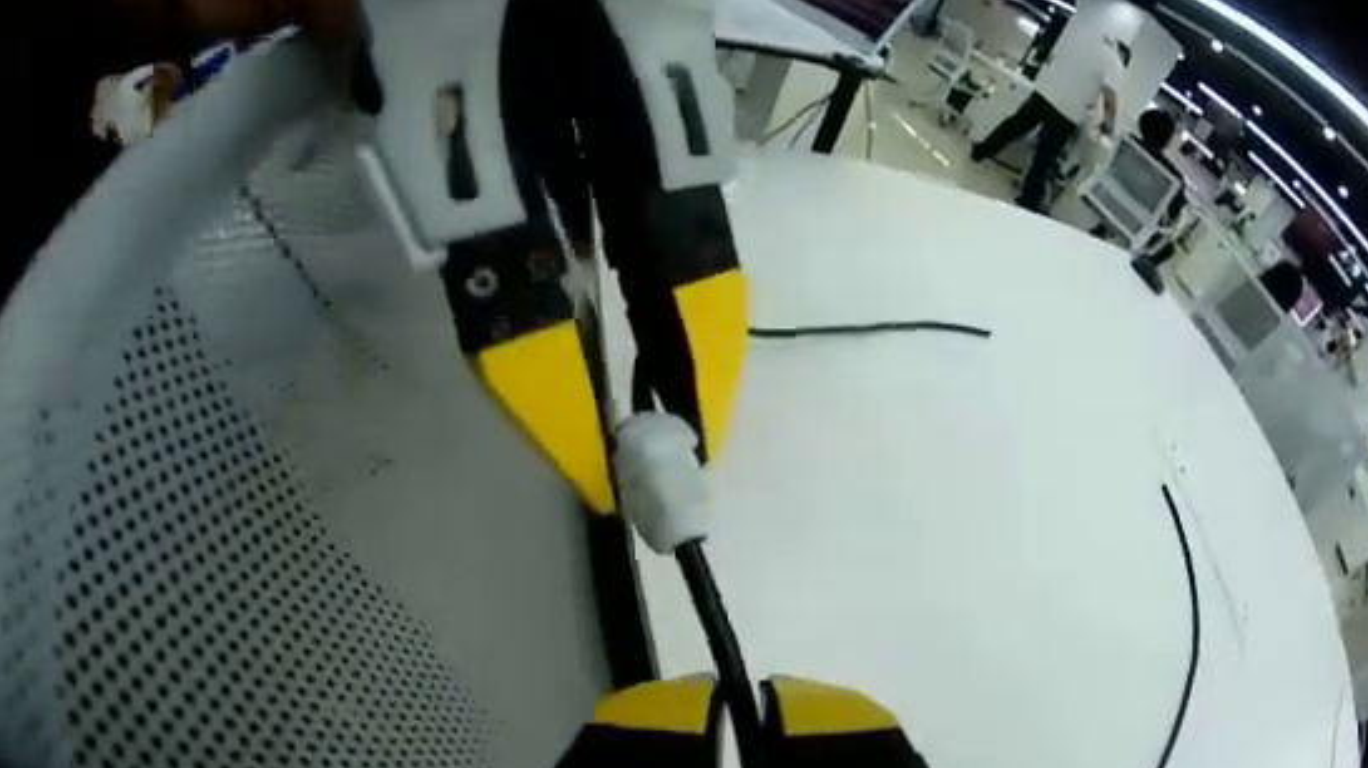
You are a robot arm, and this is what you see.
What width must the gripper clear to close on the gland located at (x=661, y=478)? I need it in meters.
0.020 meters.
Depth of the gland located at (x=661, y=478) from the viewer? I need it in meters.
0.109 meters.
